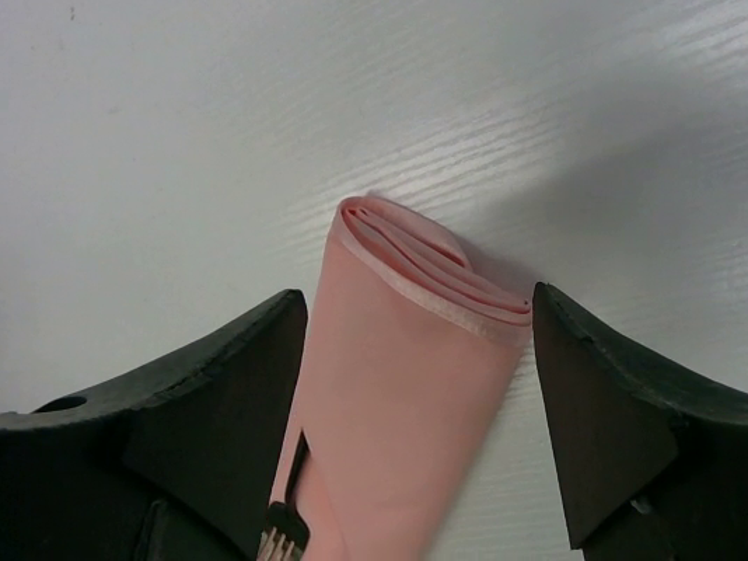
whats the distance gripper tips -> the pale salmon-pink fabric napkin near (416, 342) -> 6.6 cm
